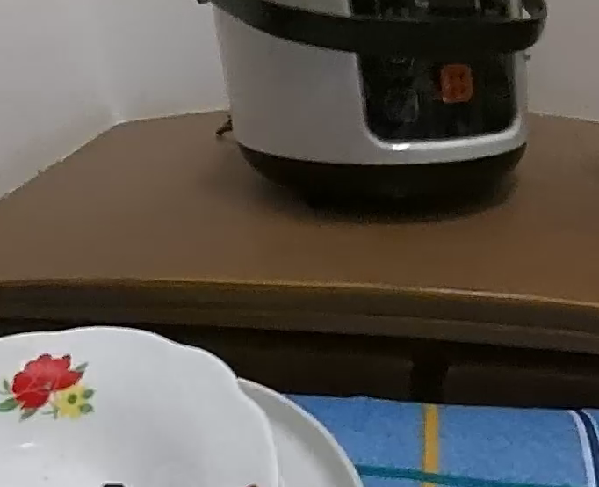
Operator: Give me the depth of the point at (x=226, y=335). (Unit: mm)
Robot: Around 288 millimeters.
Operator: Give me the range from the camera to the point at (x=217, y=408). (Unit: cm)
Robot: Somewhere near 12.9 centimeters.
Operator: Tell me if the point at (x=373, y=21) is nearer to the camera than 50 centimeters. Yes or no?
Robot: Yes
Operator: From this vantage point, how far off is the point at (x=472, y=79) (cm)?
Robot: 28.8 centimeters or so.
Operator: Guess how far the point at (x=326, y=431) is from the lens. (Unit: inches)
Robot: Roughly 8.8 inches from the viewpoint.
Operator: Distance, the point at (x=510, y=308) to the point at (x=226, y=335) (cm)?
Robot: It's about 15.0 centimeters.
